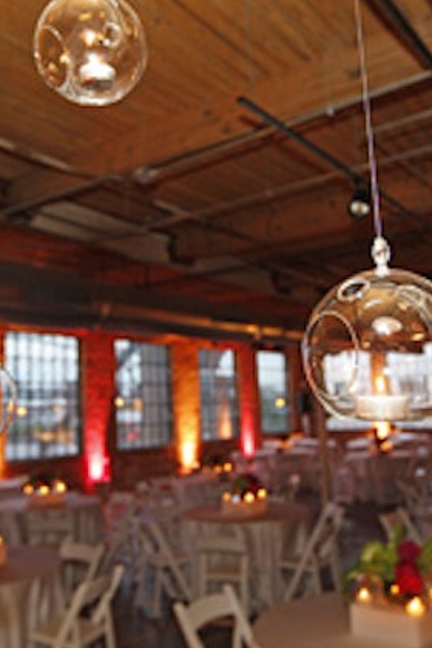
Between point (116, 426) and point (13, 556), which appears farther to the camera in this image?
point (116, 426)

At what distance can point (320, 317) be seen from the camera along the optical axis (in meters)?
1.37

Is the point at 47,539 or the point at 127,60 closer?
the point at 127,60

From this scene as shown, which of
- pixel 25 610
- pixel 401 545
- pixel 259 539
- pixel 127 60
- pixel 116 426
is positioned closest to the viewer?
pixel 127 60

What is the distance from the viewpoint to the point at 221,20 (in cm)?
322

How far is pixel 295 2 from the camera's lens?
10.3ft

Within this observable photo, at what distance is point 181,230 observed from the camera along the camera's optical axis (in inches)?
301

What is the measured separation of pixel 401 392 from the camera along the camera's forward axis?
1.27 metres

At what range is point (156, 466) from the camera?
39.8 ft

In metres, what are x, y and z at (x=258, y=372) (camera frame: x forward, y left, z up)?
(15.17, -0.99, -1.13)

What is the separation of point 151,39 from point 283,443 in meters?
11.4

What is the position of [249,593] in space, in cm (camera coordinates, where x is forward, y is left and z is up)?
(531, -27, -218)

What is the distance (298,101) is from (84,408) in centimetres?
833

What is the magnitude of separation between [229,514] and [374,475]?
5552mm

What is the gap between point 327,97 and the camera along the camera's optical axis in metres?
3.62

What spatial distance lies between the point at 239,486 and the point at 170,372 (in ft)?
23.4

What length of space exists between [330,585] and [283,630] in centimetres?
354

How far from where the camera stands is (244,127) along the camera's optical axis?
398 cm

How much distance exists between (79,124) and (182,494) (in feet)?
16.7

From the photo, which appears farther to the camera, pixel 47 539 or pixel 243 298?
pixel 243 298

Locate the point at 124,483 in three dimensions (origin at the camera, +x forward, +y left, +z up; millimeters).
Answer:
(11499, 1627, -2825)

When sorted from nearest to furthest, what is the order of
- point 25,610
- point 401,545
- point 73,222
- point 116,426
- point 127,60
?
point 127,60 → point 401,545 → point 25,610 → point 73,222 → point 116,426

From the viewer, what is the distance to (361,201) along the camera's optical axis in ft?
14.5
